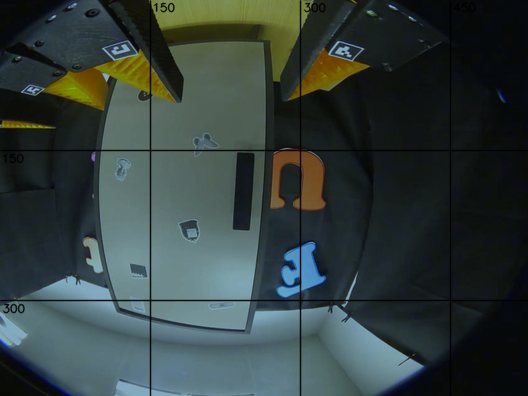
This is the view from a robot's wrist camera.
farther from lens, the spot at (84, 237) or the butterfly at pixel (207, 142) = The spot at (84, 237)
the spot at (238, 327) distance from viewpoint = 41.5 cm
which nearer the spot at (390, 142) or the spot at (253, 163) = The spot at (253, 163)
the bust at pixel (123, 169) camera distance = 31.9 cm
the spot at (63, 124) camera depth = 62.1 cm
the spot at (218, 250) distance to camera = 37.4 cm
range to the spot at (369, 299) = 81.9 cm
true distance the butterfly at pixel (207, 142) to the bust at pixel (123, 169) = 18.6 cm
